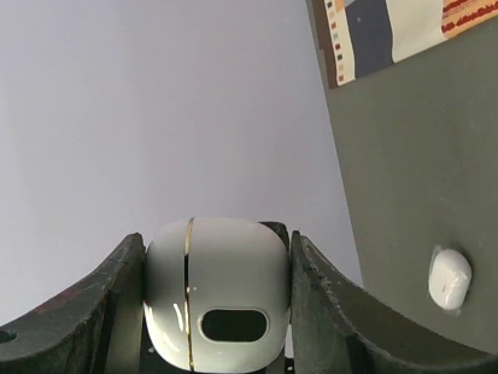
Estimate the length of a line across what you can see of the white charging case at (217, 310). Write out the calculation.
Real size ≈ 4.7 cm
Edges: (217, 218), (217, 373)
Size in pixels = 373 − 218 = 155 px
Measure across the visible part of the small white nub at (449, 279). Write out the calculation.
Real size ≈ 3.9 cm
Edges: (429, 273), (468, 286)
Size in pixels = √((468 − 429)² + (286 − 273)²) = 41 px
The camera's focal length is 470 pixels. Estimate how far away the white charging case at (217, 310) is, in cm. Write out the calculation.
Distance from the camera = focal length × real size / size in pixels = 470 × 4.7 / 155 = 14.3 cm
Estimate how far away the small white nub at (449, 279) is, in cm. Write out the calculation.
Distance from the camera = focal length × real size / size in pixels = 470 × 3.9 / 41 = 44.7 cm
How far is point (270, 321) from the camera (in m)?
0.137
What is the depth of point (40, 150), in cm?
66.6
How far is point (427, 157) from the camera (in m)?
0.490
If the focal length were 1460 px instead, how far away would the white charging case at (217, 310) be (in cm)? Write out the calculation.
Distance from the camera = focal length × real size / size in pixels = 1460 × 4.7 / 155 = 44.3 cm
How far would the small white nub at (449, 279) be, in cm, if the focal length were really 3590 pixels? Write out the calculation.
Distance from the camera = focal length × real size / size in pixels = 3590 × 3.9 / 41 = 341.5 cm
